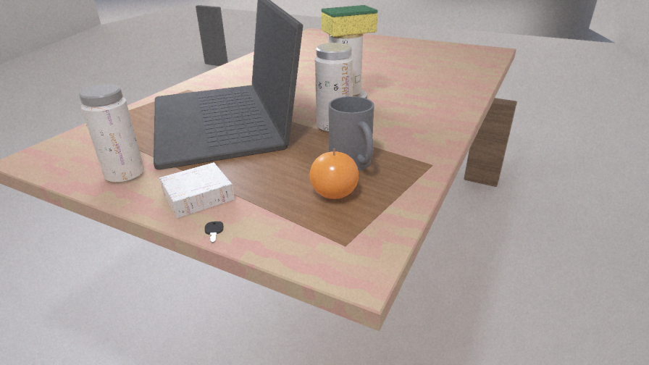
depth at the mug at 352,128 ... 64.9 cm.
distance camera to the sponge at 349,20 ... 79.5 cm.
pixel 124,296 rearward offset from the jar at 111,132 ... 84.1 cm.
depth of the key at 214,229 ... 56.3 cm.
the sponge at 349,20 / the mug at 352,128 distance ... 26.1 cm.
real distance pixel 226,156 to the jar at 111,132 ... 17.7 cm.
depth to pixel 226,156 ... 72.6 cm.
